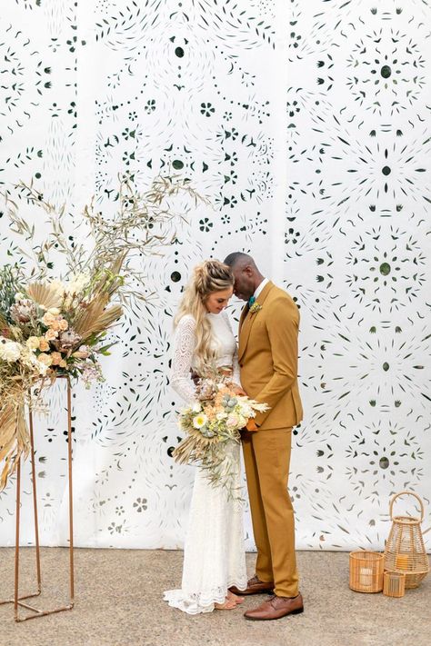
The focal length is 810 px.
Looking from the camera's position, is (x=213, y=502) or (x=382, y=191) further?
(x=382, y=191)

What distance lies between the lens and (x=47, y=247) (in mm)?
3717

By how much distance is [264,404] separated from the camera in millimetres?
3754

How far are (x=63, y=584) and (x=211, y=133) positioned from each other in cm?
270

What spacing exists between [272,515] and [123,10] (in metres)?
3.08

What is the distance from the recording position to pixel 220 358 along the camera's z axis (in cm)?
396

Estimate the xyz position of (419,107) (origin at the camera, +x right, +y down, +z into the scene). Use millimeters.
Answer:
(1226, -1295, 4891)

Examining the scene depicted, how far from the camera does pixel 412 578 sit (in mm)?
4246

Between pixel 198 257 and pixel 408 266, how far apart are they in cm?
127

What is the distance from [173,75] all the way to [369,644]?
10.9ft

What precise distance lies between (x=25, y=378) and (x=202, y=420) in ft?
2.68

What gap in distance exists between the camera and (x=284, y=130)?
4.88m

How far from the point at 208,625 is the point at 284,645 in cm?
39

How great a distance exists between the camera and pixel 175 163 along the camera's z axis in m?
4.91

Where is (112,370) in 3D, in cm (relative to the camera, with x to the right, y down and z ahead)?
(-63, 29, 496)

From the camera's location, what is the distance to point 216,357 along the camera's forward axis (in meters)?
3.94

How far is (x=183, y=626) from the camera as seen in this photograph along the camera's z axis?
3.70m

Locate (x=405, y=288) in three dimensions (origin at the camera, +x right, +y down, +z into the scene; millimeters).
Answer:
(1156, -210, 4941)

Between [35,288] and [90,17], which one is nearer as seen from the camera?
[35,288]

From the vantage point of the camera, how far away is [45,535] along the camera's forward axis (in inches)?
196

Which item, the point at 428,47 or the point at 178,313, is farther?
the point at 428,47
